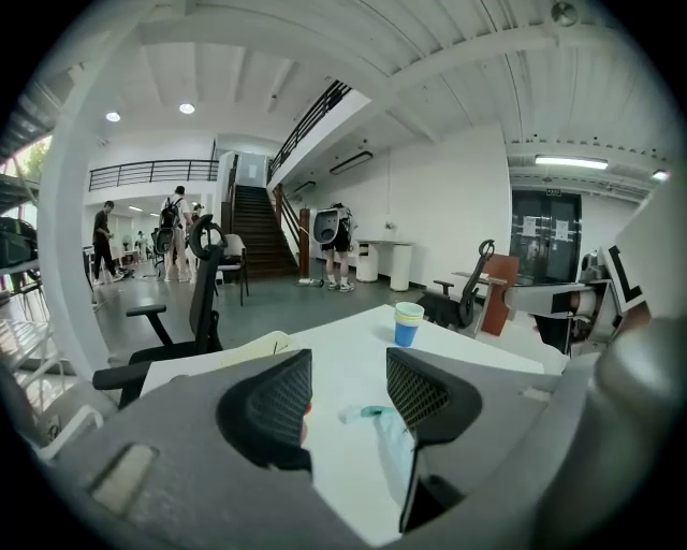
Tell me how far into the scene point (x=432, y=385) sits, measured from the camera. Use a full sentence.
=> The distance from the camera to point (x=432, y=385) is 0.06 m.
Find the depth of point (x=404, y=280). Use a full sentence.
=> From the viewpoint of this photo, point (x=404, y=280) is 2.36 m away.
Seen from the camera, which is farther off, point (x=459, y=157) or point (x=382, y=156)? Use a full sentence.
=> From the camera's viewpoint, the farther of point (x=459, y=157) and point (x=382, y=156) is point (x=382, y=156).
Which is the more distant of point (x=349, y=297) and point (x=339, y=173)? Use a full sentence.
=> Between point (x=349, y=297) and point (x=339, y=173), the object deeper in the scene is point (x=339, y=173).
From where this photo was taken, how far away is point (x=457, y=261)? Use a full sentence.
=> Looking through the camera, point (x=457, y=261) is about 1.94 m away.
